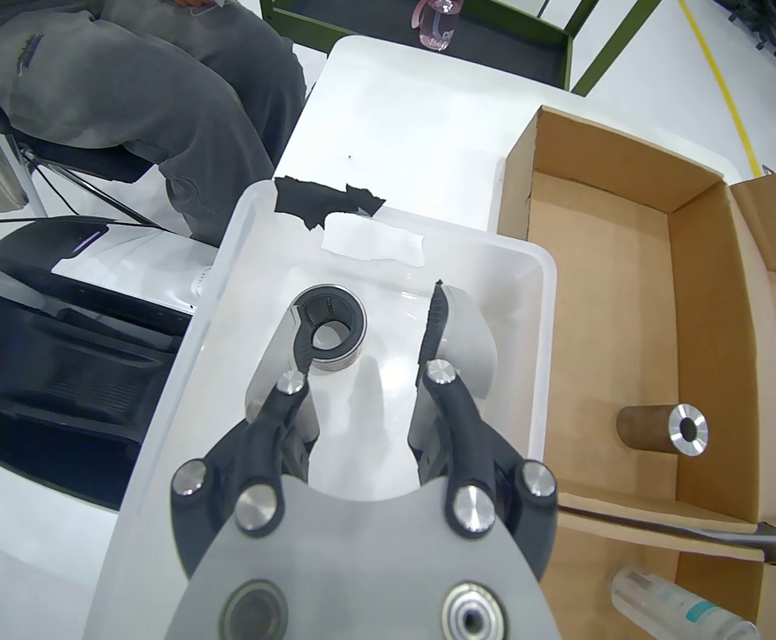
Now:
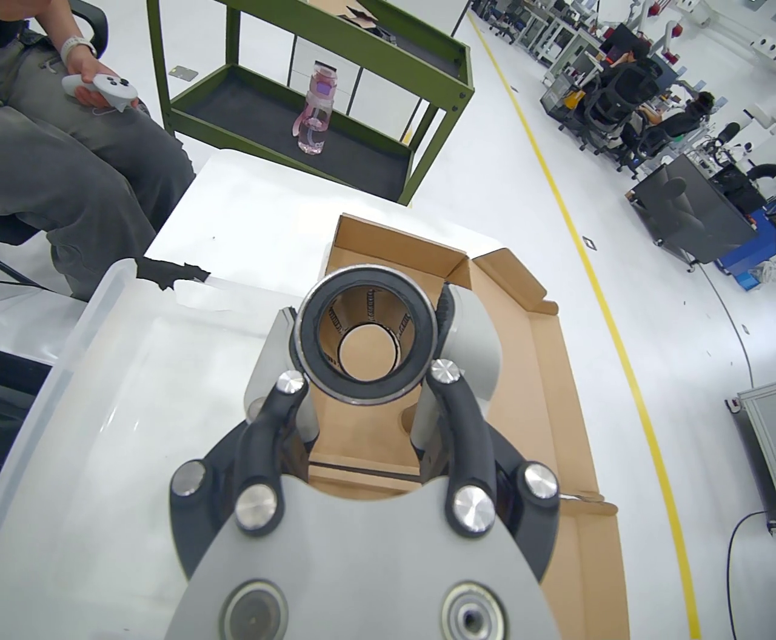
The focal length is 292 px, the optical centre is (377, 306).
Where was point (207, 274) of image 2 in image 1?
[380, 202]
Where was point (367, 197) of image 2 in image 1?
[548, 93]
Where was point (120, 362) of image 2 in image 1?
[257, 324]
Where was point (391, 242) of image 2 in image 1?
[606, 154]
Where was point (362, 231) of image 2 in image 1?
[568, 135]
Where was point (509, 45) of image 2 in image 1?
out of view
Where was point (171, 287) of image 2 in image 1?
[321, 225]
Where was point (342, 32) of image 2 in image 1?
out of view
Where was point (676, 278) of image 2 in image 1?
out of view
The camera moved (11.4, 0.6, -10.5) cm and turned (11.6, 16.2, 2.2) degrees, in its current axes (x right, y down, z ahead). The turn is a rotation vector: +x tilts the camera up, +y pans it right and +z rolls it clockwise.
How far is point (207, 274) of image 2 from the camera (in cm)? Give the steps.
In image 1: (380, 202)
Lens distortion: small
Without the rotation = (380, 202) rotated by (-11.6, -16.2, -2.2) degrees = (294, 264)
Shift in x = 294 - 207 = 87 px
Pixels from centre = 294 - 377 = -83 px
Depth = (focal length * move right - pixels from centre * move ahead) / shift = (292 * 11.4 - (-83) * (-10.5)) / 87 = (3328.8 - 871.5) / 87 = 2457.3 / 87 = 28.2 cm
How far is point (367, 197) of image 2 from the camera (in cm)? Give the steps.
In image 1: (548, 93)
Lens distortion: too large to triangulate
Estimated depth ~ 55.8 cm
